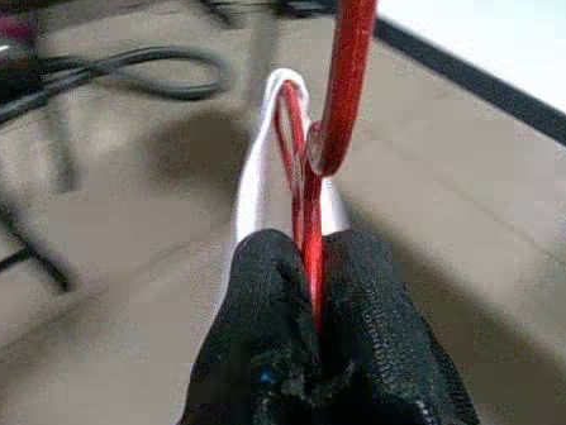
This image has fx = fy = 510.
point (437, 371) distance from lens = 6 cm.
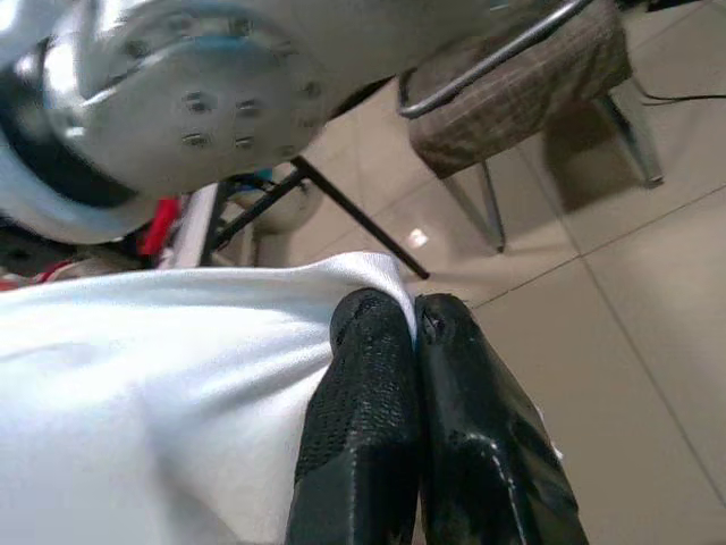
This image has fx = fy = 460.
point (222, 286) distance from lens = 10 cm.
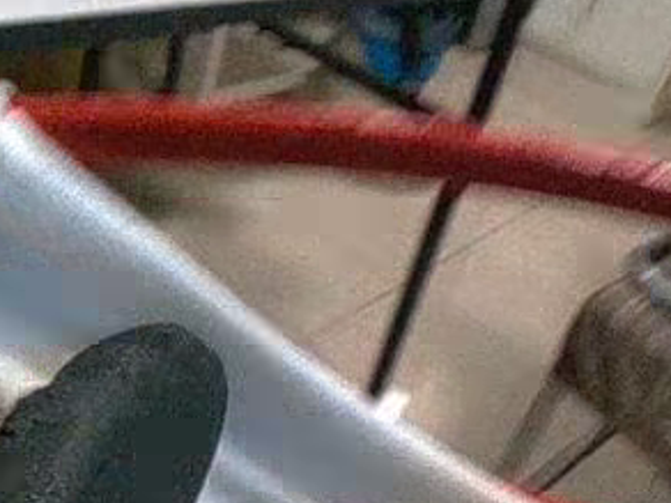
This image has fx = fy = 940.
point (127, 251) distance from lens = 11 cm.
